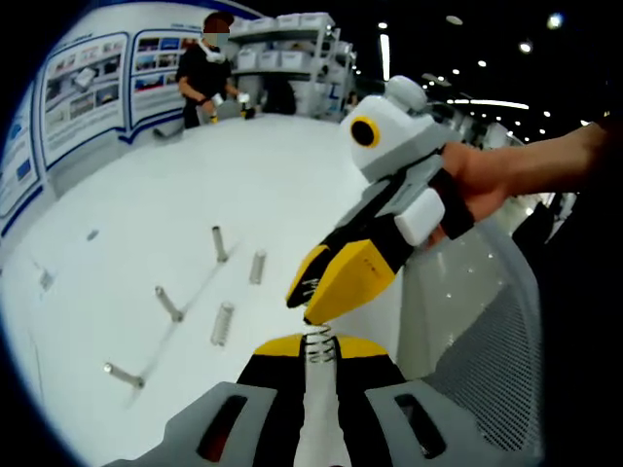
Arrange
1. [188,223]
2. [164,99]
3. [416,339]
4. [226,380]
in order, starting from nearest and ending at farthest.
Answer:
[226,380] < [416,339] < [188,223] < [164,99]

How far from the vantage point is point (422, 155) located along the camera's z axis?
12.5 cm

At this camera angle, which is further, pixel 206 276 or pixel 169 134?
pixel 169 134

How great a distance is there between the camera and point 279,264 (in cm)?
29.5

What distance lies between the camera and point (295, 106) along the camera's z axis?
1979 millimetres

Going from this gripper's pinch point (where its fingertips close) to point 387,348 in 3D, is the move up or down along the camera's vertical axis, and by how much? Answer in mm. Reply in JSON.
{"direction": "down", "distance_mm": 74}

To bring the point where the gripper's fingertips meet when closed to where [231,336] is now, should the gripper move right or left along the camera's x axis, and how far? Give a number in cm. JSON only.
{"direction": "left", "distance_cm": 9.7}

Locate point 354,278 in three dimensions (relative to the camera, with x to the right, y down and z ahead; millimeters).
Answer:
(20, 21, 103)

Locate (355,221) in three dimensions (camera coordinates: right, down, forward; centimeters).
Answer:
(3.0, -1.2, 14.9)

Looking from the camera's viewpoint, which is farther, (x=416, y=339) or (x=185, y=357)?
(x=416, y=339)

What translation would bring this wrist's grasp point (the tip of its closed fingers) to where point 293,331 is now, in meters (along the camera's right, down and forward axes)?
(-0.028, 0.048, 0.103)

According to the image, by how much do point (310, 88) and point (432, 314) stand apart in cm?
237.0

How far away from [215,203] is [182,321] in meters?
0.260

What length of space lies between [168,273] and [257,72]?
2547 millimetres

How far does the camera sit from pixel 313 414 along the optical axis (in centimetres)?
14.7

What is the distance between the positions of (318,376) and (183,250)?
10.47 inches

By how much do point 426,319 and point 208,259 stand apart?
0.327 metres

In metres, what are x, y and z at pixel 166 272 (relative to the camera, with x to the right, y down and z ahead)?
(-0.215, 0.051, 0.243)

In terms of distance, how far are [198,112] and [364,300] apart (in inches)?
59.16

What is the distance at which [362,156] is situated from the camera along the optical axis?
16.4 centimetres

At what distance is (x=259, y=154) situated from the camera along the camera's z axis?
642 mm

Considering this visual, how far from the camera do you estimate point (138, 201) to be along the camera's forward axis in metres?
0.360

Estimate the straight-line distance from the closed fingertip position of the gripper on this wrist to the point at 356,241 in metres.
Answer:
0.060

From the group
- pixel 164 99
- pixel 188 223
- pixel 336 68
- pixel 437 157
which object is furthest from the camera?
pixel 336 68

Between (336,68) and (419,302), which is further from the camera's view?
(336,68)

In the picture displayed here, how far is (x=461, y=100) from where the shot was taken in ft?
12.461

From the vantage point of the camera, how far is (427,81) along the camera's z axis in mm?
3919
